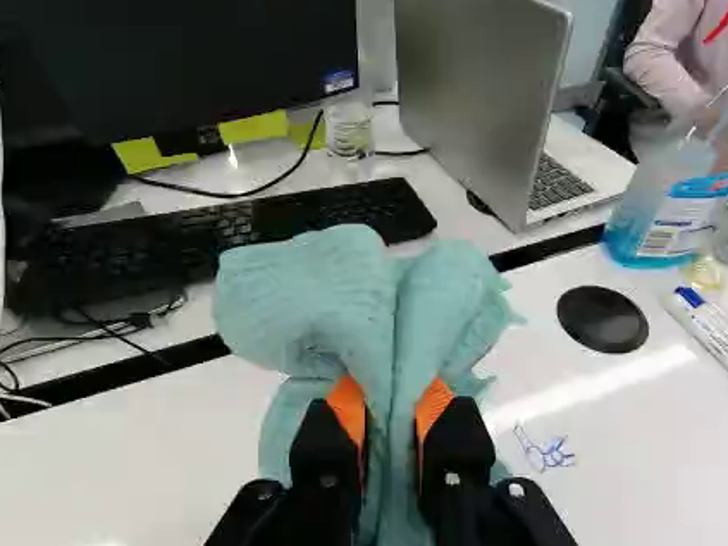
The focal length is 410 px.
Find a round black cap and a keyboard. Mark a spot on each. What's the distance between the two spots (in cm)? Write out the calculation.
Round black cap: pixel (603, 321), depth: about 42.2 cm
Keyboard: pixel (195, 241), depth: about 45.1 cm
Difference in the image plane: about 44.1 cm
Depth difference = 45.1 - 42.2 = 2.9 cm
Total distance = sqrt(difference in the image plane^2 + depth difference^2) = sqrt(44.1^2 + 2.9^2) = 44.2 cm
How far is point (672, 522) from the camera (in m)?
0.304
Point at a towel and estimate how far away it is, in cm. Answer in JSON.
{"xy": [401, 304], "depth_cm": 14.9}
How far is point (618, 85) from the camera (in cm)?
109.0
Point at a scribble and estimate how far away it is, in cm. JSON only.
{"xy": [548, 453], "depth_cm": 33.7}
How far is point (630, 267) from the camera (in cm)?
47.2
